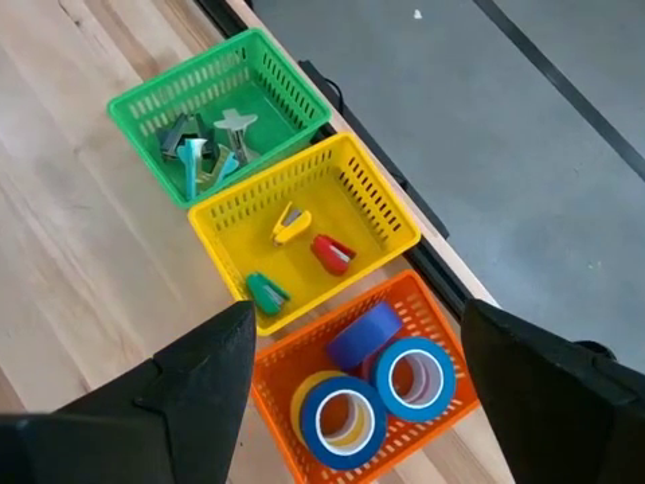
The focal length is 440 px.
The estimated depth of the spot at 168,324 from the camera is 361 mm.
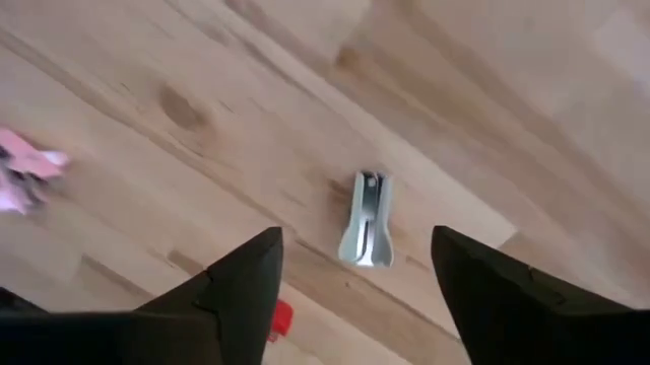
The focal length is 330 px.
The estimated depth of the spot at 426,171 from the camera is 188 mm.
